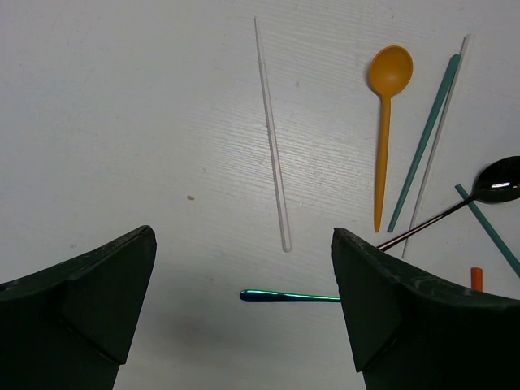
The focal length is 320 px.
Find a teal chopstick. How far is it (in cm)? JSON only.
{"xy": [450, 72], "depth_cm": 31.4}
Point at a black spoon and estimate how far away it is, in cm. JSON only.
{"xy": [497, 184], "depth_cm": 29.3}
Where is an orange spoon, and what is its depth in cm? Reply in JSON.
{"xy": [391, 72], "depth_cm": 30.4}
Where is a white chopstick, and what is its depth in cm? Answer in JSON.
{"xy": [275, 158], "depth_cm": 30.6}
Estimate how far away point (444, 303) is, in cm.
6.1
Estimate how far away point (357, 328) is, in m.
0.112
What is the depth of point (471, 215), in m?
0.308
